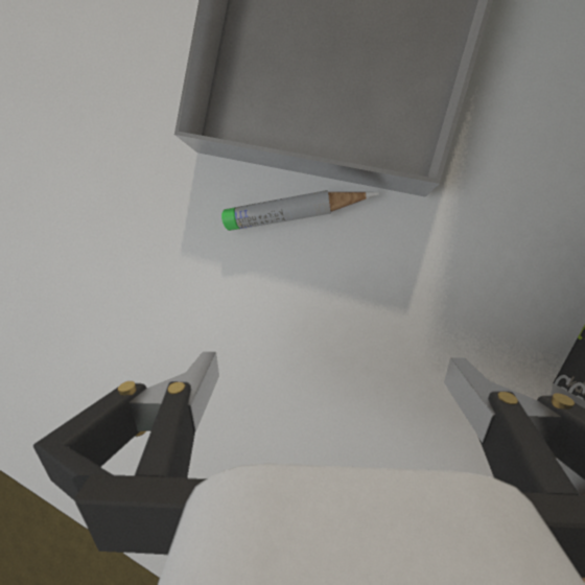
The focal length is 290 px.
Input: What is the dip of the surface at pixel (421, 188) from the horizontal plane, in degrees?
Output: 90 degrees.
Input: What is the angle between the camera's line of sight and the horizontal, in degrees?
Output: 78 degrees.
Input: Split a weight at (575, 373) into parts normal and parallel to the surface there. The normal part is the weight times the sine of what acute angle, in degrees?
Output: 0 degrees.
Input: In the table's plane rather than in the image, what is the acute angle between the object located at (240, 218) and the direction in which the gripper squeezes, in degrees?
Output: 8 degrees.
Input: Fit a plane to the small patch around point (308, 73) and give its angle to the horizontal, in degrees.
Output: 0 degrees.
